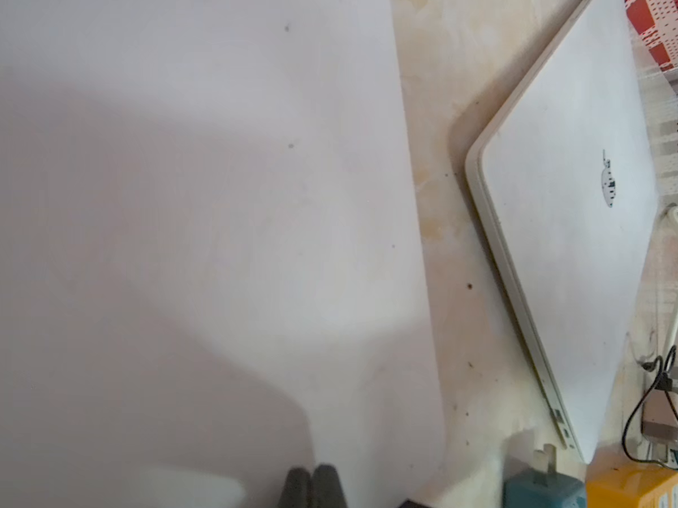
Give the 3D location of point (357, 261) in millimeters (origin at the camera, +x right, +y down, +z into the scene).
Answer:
(5, 2, 109)

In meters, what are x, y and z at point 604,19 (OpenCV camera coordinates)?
(0.183, -0.152, 0.290)

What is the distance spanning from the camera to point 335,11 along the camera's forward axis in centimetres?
11.0

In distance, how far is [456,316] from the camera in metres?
0.17

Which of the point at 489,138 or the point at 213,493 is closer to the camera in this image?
the point at 213,493

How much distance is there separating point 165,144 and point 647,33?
2.267ft

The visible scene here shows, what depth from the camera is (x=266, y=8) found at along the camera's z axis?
0.09 m

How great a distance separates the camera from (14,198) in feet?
0.19

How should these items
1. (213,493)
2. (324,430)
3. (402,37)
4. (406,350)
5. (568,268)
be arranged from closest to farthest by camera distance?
(213,493)
(324,430)
(406,350)
(402,37)
(568,268)

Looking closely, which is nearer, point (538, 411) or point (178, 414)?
point (178, 414)

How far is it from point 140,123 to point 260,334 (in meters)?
0.05

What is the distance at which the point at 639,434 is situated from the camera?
1.244ft

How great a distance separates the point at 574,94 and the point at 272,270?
232mm

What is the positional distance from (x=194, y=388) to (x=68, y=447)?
0.91 inches

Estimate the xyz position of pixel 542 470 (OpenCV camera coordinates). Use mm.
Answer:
(109, 110, 212)

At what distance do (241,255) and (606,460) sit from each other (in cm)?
35.2

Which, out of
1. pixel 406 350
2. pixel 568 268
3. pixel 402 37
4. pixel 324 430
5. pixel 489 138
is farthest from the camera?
pixel 568 268

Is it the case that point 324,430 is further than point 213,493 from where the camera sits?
Yes

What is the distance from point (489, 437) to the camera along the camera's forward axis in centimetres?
18.7

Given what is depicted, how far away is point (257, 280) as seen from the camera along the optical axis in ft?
0.29

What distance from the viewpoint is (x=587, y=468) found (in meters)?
0.28

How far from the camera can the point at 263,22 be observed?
9.2 centimetres

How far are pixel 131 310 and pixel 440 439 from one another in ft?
0.38
